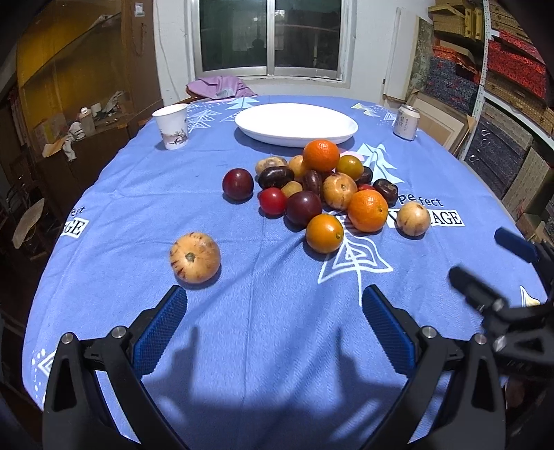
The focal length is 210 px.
* **the surface at (433, 105) depth estimate:** 39.1 inches
* **depth order the white plate at pixel (296, 124) vs the surface at (124, 94) - farther:** The surface at (124, 94)
* **3D distance between the surface at (433, 105) and the white plate at pixel (296, 124):** 53.8 inches
* **the surface at (306, 357) depth estimate:** 5.3 inches
* **measured distance the surface at (236, 337) to the surface at (321, 219):** 5.1 inches
* **depth at the surface at (321, 219):** 7.8 inches
* **the surface at (236, 337) camera range:** 5.9 inches
